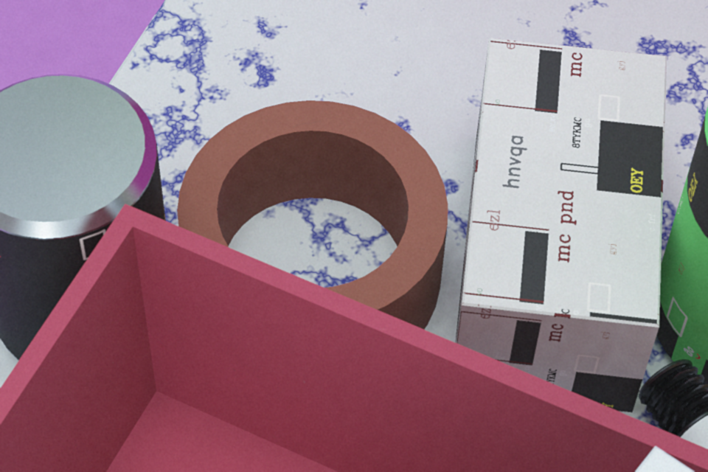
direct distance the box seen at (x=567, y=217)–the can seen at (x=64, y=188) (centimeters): 19.1
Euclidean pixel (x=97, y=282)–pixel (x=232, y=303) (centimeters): 5.0
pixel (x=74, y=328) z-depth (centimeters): 61.2
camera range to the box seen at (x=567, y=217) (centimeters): 69.6
